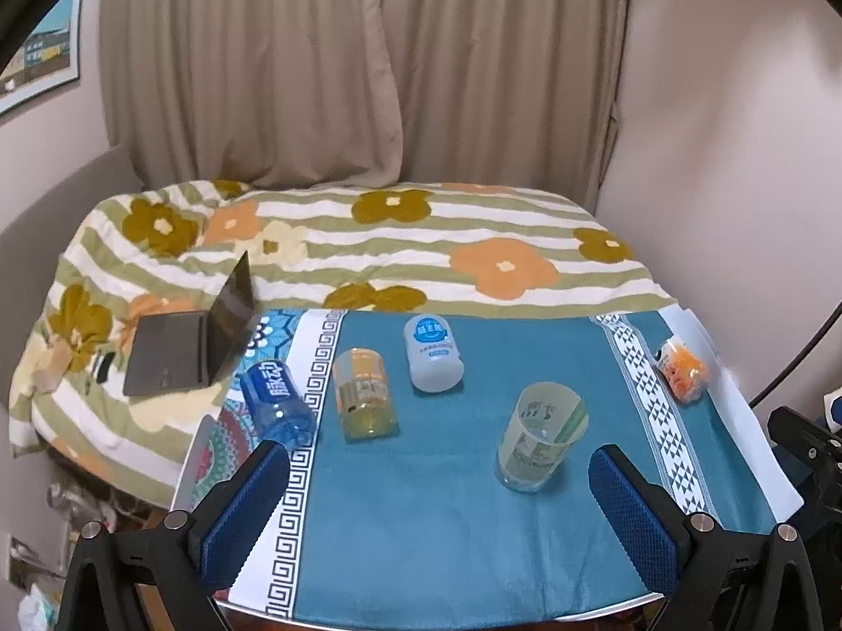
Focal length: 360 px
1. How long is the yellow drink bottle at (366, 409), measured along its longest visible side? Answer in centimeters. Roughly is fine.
Approximately 10 centimetres.
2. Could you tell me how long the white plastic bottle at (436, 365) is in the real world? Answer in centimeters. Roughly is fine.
Approximately 9 centimetres.
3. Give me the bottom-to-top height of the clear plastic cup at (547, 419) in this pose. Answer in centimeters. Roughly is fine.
Approximately 10 centimetres.
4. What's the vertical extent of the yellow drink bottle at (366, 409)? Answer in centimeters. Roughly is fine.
Approximately 6 centimetres.
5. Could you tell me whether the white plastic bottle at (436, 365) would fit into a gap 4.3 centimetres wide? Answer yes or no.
No.
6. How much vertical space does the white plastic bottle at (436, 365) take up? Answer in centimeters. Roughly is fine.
Approximately 6 centimetres.
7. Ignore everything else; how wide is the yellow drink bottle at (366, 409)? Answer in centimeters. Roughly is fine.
Approximately 5 centimetres.
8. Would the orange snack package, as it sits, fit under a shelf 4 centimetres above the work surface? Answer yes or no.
No.
